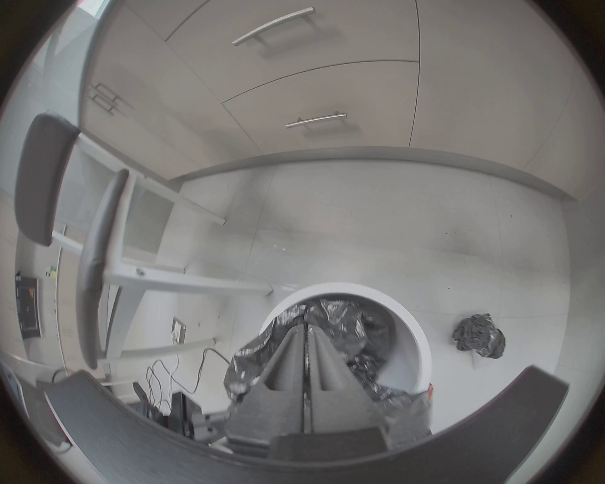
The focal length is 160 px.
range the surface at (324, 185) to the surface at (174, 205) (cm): 100.5
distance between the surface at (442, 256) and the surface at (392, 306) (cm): 32.4
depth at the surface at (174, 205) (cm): 90.2
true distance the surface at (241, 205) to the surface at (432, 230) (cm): 68.1
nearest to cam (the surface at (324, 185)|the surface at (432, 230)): surface at (432, 230)
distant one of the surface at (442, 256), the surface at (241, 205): surface at (241, 205)
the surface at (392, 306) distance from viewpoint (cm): 16.7
